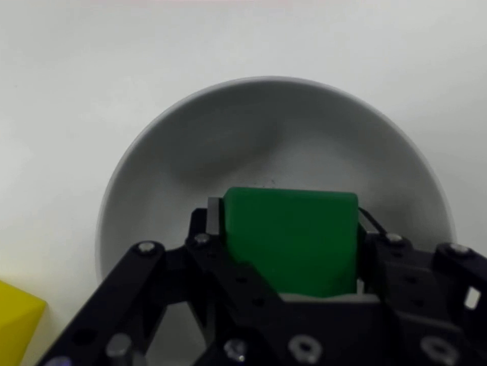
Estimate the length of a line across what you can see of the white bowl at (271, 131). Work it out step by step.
Real size ≈ 13.5 cm
Edge pixels: (108, 184), (421, 156)
Apparent size = √((421 - 108)² + (184 - 156)²) = 314 px
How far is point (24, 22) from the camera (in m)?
0.26
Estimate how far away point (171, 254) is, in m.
0.12
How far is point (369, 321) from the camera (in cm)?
9.2
